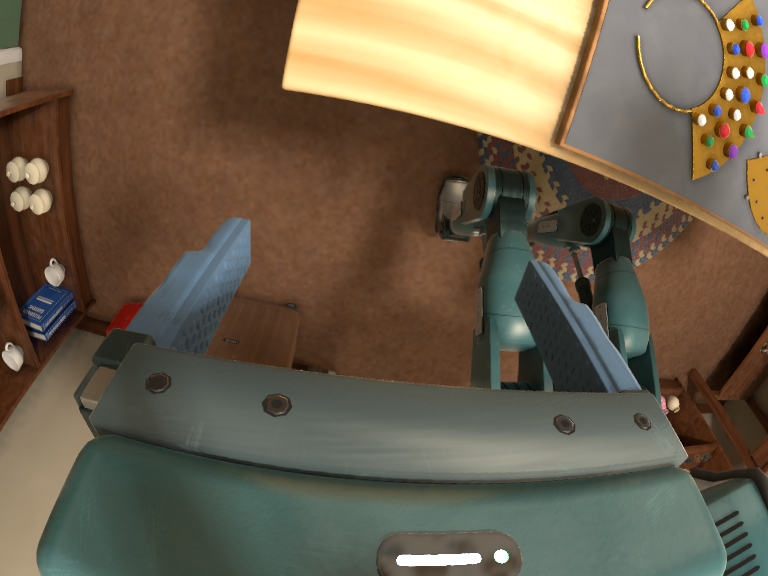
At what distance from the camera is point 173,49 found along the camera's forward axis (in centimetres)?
89.8

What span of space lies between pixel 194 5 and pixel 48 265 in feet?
3.722

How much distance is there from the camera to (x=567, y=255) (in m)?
1.304

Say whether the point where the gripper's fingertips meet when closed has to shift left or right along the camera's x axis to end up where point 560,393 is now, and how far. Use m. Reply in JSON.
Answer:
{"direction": "right", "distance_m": 0.032}

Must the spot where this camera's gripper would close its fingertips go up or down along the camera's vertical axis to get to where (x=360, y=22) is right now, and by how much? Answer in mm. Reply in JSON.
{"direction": "up", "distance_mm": 197}

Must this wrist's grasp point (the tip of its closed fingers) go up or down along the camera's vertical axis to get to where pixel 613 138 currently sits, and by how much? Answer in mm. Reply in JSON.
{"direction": "up", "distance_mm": 124}

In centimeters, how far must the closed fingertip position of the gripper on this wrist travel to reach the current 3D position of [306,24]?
23.2

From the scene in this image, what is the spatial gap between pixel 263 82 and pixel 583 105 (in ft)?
3.196

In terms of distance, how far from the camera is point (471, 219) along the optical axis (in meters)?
0.745

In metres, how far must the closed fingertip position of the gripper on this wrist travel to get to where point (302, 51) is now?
0.224

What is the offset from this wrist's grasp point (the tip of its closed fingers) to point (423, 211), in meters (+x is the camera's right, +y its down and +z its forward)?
(0.122, -0.231, 1.066)

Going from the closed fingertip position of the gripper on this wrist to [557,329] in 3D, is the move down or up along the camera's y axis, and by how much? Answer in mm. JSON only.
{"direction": "down", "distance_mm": 25}

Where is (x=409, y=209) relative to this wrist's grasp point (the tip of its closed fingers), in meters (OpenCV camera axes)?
(0.077, -0.236, 1.061)

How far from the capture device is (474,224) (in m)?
0.813

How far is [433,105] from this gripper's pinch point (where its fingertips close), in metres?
0.204

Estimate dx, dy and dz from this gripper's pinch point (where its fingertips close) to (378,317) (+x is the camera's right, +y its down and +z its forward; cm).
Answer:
(-2.3, 12.0, 129.2)

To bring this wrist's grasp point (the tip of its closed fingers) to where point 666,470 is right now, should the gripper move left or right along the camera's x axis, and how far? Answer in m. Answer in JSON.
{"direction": "right", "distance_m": 0.051}

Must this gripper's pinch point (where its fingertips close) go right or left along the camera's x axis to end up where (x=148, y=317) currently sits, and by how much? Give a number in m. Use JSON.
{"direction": "left", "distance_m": 0.062}

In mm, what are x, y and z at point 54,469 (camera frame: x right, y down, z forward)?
(-1073, 591, 857)

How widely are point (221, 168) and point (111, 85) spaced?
1.638ft
